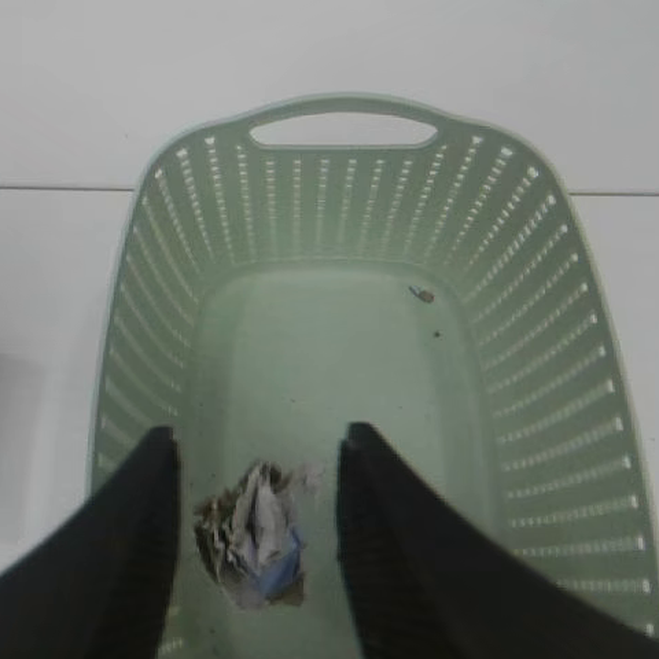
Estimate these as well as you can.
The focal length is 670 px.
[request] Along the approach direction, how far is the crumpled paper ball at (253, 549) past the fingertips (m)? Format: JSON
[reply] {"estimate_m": 0.095}
